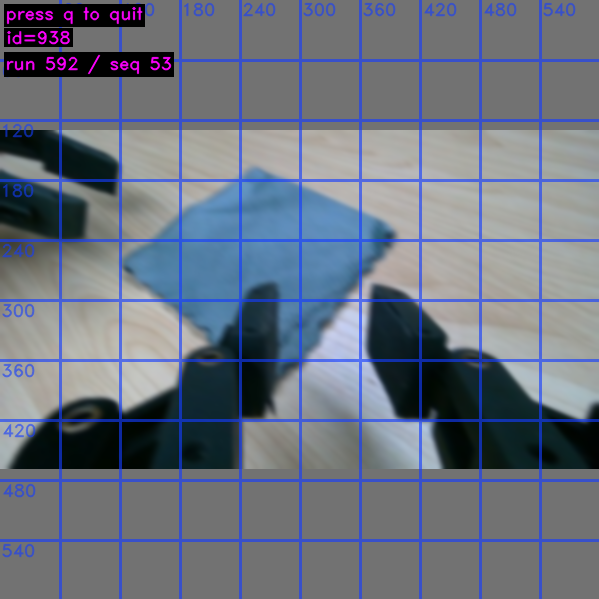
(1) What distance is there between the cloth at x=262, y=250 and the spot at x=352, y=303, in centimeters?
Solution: 6.4 cm
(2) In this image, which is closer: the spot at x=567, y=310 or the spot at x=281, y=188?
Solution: the spot at x=567, y=310
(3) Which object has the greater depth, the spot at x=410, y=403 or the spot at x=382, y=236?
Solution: the spot at x=382, y=236
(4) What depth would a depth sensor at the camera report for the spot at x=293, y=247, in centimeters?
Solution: 18.4 cm
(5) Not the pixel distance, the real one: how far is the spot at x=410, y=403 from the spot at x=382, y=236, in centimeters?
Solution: 12.4 cm
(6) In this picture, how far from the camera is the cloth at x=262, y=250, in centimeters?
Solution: 18.6 cm
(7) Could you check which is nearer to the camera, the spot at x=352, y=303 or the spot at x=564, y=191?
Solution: the spot at x=352, y=303
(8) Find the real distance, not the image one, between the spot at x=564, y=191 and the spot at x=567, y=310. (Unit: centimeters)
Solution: 10.4 cm
